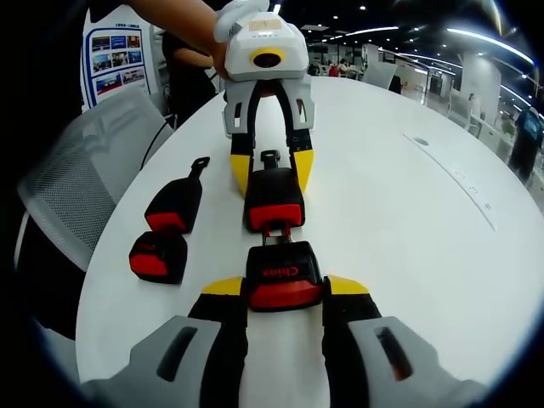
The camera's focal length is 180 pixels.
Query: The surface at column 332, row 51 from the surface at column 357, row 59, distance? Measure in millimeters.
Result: Approx. 779mm.
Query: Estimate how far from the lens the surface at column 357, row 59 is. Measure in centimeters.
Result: Approx. 371.4cm.
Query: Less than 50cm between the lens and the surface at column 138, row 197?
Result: Yes.
